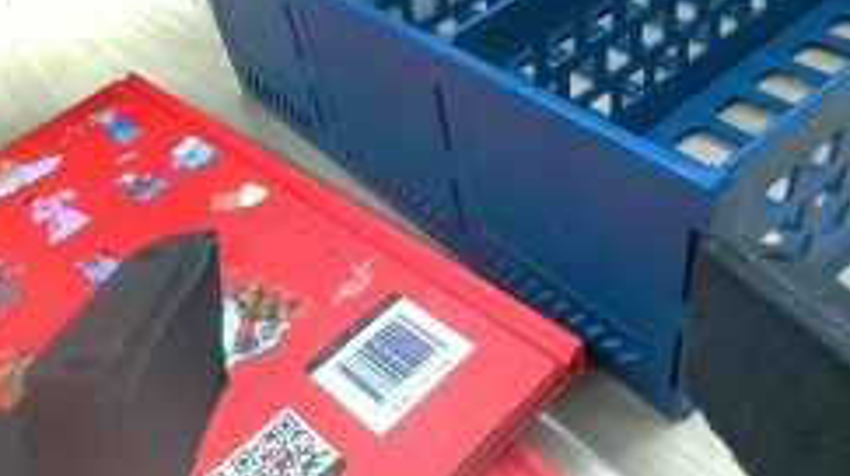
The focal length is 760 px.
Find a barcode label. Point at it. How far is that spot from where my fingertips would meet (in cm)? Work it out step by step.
Where the fingertips would meet: pixel (446, 291), depth: about 11.2 cm
Barcode label: pixel (400, 348), depth: about 19.9 cm
Forward = object depth - fingertip depth = 19.9 - 11.2 = 8.7 cm
Right of the fingertips: about -0.5 cm
Down from the fingertips: about 2.1 cm
Distance = sqrt(forward^2 + right^2 + down^2) = sqrt(8.7^2 + (-0.5)^2 + 2.1^2) = 9.0 cm
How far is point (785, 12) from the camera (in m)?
0.305
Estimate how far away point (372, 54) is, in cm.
23.6
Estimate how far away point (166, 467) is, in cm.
8.1
